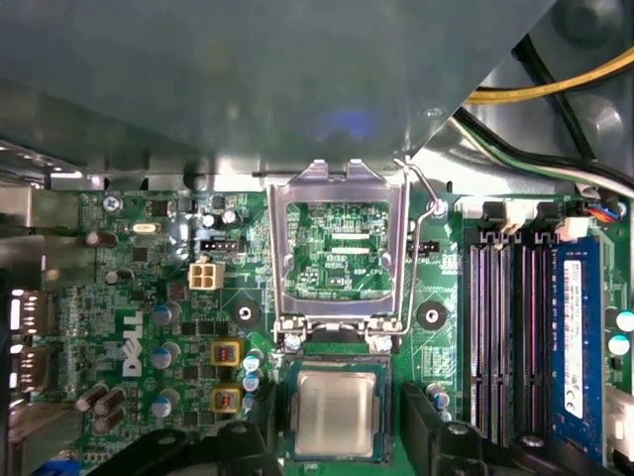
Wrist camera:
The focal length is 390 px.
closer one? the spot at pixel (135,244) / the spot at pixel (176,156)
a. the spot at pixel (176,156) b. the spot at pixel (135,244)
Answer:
a
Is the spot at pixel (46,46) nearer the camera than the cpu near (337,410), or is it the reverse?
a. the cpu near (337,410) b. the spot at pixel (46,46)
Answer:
b
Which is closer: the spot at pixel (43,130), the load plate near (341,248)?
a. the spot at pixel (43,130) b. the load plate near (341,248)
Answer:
a
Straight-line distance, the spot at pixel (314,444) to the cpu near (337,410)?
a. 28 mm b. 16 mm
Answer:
b
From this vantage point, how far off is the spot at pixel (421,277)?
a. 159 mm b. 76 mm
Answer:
a
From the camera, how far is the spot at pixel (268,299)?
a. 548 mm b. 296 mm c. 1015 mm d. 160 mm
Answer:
d
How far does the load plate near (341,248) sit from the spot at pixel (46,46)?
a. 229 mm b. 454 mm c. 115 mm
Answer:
c
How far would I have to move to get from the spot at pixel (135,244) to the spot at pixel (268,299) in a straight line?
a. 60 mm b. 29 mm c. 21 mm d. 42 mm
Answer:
a
